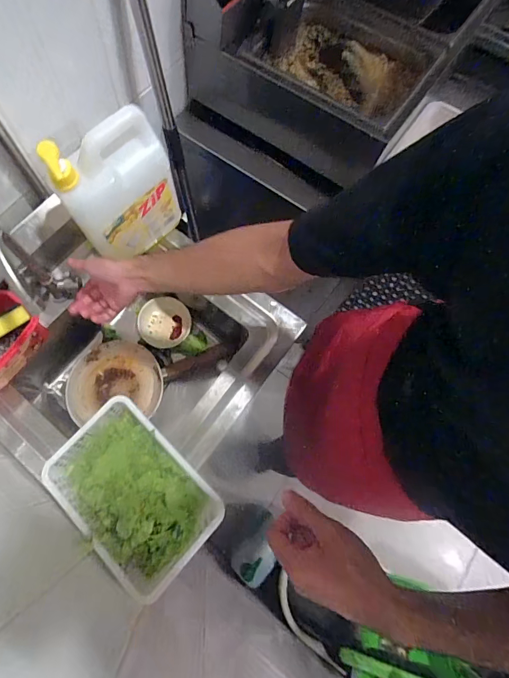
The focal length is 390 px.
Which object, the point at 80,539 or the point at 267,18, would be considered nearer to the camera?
the point at 80,539

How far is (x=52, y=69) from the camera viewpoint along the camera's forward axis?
53.9 centimetres

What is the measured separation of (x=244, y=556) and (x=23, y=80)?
124.5 cm

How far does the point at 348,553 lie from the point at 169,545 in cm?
27.4

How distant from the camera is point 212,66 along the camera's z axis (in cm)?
76.4

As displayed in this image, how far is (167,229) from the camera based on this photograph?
747mm

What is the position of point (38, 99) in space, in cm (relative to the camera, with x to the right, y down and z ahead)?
(-35.1, -38.9, 55.5)

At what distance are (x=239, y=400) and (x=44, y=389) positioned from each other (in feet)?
1.52

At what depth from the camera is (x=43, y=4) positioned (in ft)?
1.50

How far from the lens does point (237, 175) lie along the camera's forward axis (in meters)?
0.85

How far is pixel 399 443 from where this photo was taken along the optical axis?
545mm

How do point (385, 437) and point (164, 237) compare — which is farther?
point (164, 237)

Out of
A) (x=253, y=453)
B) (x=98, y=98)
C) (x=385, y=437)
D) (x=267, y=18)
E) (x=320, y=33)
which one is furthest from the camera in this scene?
(x=253, y=453)

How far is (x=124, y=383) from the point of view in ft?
2.82

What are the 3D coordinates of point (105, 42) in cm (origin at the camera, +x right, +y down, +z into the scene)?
(-24.6, -49.0, 56.6)

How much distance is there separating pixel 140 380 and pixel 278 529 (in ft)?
1.63

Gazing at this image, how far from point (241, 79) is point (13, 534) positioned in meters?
0.86

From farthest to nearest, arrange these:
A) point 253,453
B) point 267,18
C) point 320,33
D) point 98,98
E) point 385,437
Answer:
point 253,453
point 320,33
point 267,18
point 98,98
point 385,437

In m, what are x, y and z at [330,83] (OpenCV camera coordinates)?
(0.148, -0.510, 0.748)

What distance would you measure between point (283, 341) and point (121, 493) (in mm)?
381

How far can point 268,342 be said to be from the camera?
718 mm

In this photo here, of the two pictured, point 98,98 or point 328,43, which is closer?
point 98,98

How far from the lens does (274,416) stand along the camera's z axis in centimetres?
147.8
